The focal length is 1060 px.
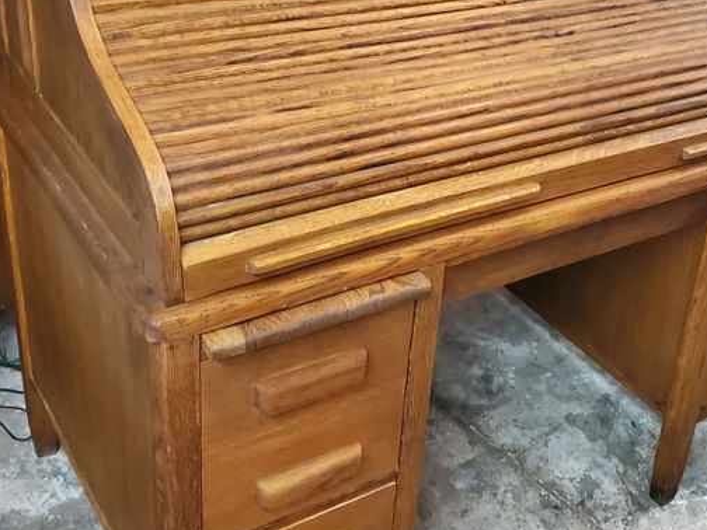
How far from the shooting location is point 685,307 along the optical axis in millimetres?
1892

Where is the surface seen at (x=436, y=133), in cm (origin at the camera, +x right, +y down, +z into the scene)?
(10, -16, 131)

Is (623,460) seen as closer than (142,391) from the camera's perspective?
No

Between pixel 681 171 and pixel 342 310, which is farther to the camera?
pixel 681 171

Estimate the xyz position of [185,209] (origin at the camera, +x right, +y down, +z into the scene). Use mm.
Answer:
(-178, -60, 1157)

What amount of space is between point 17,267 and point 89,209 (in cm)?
59

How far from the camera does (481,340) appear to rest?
255 centimetres

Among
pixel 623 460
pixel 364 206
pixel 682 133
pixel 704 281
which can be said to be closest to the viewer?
pixel 364 206

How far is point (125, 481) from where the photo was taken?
5.30ft

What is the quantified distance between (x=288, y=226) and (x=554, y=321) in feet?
4.00

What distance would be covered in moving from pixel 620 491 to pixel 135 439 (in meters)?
1.09

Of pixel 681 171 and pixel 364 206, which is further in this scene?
pixel 681 171

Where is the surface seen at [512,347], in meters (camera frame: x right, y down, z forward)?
(0.38, 0.20, 2.53)

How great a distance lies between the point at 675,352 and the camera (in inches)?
77.5

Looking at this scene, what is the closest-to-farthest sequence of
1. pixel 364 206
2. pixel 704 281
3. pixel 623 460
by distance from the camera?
pixel 364 206 < pixel 704 281 < pixel 623 460

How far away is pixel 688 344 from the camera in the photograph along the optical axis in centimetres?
190

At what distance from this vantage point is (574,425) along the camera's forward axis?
7.58ft

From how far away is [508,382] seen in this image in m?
2.43

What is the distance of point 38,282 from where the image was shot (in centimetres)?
179

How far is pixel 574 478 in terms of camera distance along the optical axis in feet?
7.14

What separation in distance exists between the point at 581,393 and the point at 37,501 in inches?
45.5

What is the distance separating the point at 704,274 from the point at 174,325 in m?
1.01

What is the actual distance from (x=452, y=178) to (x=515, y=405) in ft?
3.73
